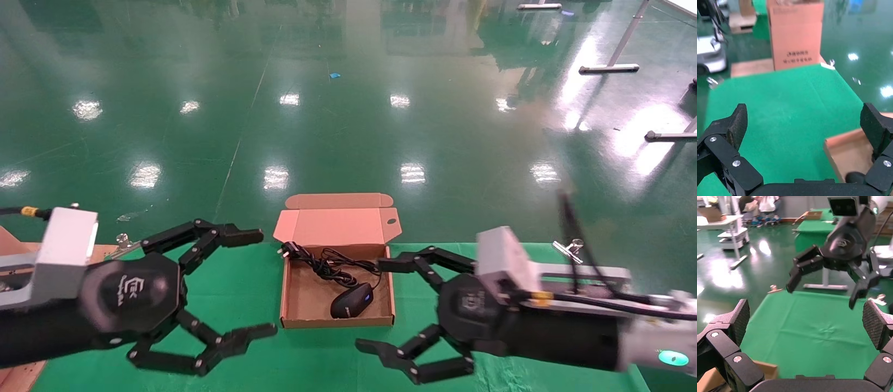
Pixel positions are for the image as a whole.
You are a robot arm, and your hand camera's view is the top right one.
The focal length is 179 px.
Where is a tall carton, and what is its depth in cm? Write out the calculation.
Position in the image: (795, 33)
Opposite edges: (770, 35), (821, 34)
Size in pixels = √((821 - 770)² + (35 - 34)²) = 51 px
True size ≈ 39.7 cm
Distance = focal length × true size / size in pixels = 179 × 39.7 / 51 = 139.3 cm
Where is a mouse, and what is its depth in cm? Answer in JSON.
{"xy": [856, 177], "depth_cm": 44.6}
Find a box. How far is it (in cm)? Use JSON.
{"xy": [847, 148], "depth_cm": 53.8}
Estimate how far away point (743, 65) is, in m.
2.127
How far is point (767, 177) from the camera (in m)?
0.479
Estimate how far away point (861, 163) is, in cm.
50.4
